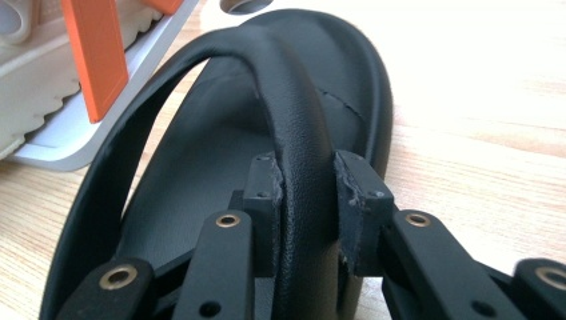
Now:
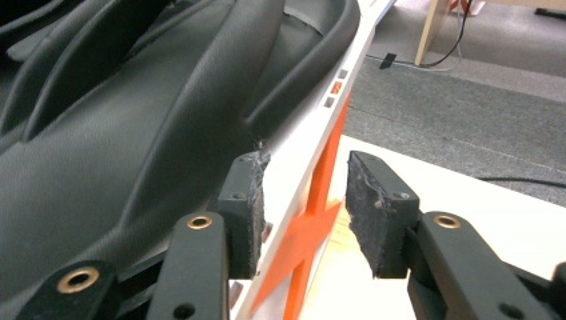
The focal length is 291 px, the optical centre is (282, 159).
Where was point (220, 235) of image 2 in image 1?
on the gripper
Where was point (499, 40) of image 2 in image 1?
out of view
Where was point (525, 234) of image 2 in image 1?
out of view
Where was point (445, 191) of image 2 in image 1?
out of view
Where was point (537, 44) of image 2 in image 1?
out of view
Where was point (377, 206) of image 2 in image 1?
on the gripper
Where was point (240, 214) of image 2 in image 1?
on the gripper
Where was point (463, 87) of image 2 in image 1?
out of view
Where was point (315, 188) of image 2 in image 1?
out of view
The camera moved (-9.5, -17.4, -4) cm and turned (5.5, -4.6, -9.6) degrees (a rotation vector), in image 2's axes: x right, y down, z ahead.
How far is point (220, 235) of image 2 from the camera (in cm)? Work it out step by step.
In image 1: it moves with the camera, so can't triangulate
Depth by eye ≈ 6.3 cm
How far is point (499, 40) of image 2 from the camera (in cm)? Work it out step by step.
In image 1: out of view, so can't triangulate
Depth by eye ≈ 148.1 cm
